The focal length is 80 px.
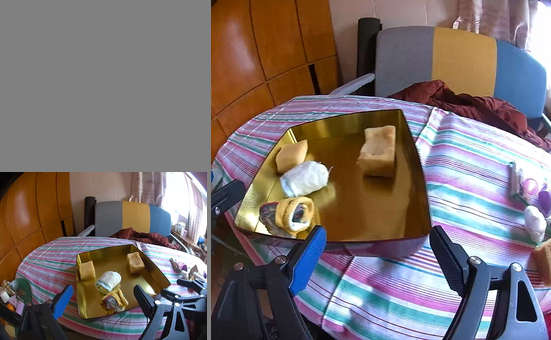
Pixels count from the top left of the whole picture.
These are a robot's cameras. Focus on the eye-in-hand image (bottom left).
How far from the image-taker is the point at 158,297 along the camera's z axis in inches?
6.65

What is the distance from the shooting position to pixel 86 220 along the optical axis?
1.056m

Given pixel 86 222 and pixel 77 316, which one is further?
pixel 86 222

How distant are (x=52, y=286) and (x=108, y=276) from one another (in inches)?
9.03

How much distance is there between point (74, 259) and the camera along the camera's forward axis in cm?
39.8

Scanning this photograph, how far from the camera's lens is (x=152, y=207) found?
714mm

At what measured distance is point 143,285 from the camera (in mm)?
247

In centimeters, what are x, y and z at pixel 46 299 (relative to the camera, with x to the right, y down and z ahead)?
(-20.6, 13.5, 21.3)

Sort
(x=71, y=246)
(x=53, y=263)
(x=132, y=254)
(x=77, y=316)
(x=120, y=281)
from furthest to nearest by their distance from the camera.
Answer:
(x=71, y=246), (x=53, y=263), (x=132, y=254), (x=120, y=281), (x=77, y=316)

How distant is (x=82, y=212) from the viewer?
45.59 inches

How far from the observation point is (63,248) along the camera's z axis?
0.505 meters

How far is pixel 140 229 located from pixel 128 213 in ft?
0.876

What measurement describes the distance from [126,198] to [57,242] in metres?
1.162

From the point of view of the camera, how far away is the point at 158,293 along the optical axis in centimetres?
21.1

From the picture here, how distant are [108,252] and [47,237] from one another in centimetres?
85.2

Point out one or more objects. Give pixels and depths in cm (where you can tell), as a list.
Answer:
- dark red garment (146, 236): 58.8 cm
- black roll (89, 212): 98.6 cm
- green bin (23, 288)
- chair (130, 217): 85.1 cm

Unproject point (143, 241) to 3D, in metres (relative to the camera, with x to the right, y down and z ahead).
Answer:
(0.327, -0.168, 0.562)

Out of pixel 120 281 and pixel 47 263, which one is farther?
pixel 47 263
